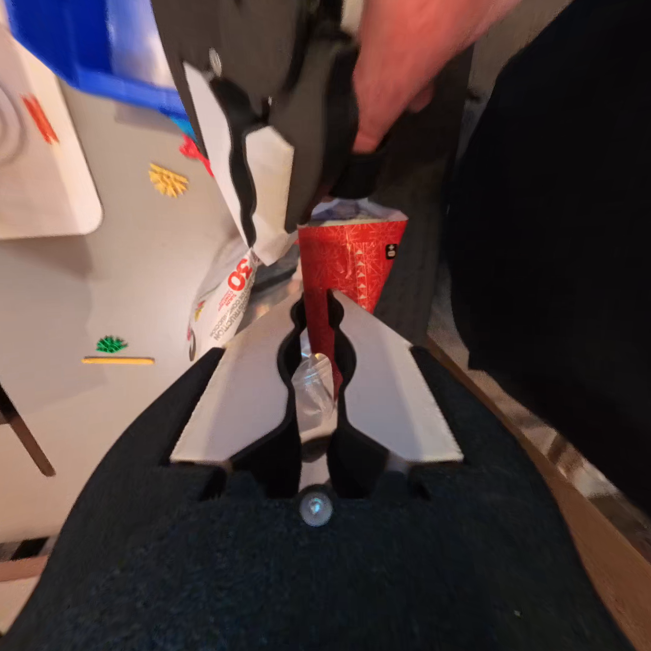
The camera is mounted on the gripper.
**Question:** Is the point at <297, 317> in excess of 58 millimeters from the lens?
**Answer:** Yes.

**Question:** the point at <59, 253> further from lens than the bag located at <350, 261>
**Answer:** Yes.

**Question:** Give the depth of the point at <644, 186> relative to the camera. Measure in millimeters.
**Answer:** Its depth is about 153 millimeters.

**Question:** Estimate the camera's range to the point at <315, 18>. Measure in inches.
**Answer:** Looks like 2.7 inches.

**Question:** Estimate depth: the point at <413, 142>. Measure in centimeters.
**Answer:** Roughly 31.9 centimeters from the viewpoint.

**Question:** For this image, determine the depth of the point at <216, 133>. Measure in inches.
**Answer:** It's about 4.8 inches away.

